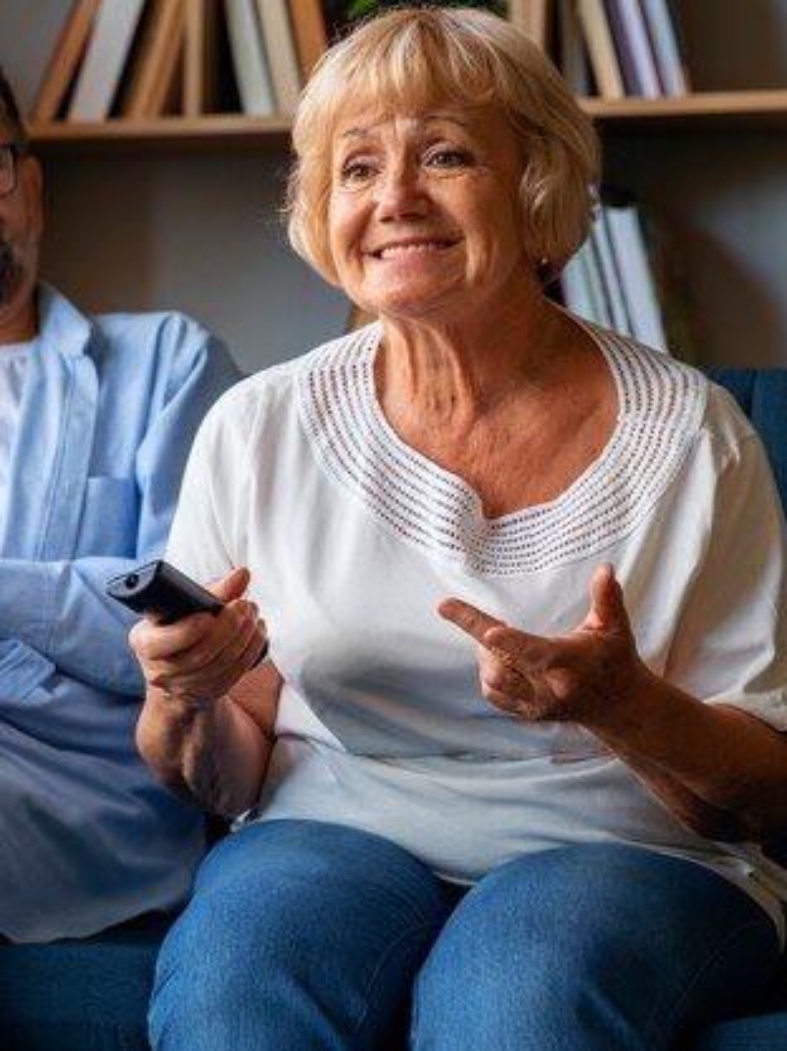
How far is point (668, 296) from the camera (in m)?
2.98
